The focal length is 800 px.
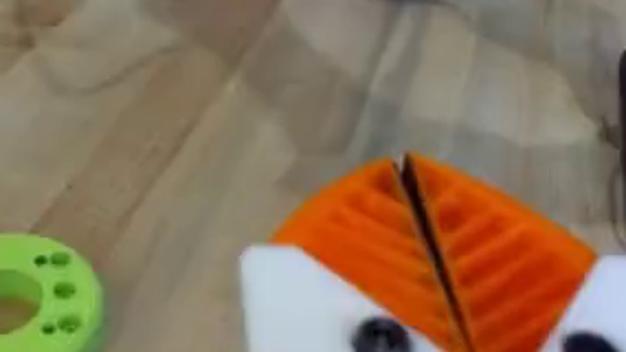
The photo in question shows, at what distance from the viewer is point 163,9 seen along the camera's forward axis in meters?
0.582

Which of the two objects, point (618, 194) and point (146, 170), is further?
point (618, 194)

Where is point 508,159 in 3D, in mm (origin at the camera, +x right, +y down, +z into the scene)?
(112, -10, 484)

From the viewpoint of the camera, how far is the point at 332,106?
0.507m

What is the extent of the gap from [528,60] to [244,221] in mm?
264

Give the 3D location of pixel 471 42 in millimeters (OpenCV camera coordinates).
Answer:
(111, -95, 588)

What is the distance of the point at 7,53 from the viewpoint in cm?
51.6

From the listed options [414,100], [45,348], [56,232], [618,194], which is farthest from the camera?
[414,100]

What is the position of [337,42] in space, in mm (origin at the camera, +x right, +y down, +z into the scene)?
(16, -94, 569)

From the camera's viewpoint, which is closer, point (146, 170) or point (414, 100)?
point (146, 170)

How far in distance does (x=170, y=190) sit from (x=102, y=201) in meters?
0.037

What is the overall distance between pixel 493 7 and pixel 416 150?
207 mm

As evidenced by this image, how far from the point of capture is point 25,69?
50.4cm

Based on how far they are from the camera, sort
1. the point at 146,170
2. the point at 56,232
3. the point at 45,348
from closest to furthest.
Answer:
the point at 45,348 < the point at 56,232 < the point at 146,170

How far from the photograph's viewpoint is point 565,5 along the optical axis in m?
0.650

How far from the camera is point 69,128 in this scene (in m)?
0.459

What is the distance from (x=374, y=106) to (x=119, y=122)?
0.160m

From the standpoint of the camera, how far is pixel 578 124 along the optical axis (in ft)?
1.708

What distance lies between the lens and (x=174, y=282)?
0.378 m

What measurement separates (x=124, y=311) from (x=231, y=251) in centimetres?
6.4

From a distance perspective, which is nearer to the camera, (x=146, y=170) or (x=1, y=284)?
(x=1, y=284)

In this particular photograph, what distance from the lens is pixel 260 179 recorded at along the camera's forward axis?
0.445 metres
